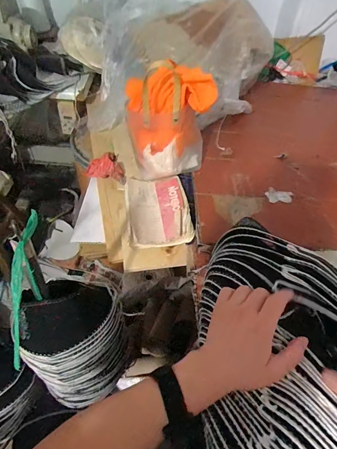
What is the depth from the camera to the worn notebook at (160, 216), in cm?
67.8
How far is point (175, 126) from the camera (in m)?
0.607
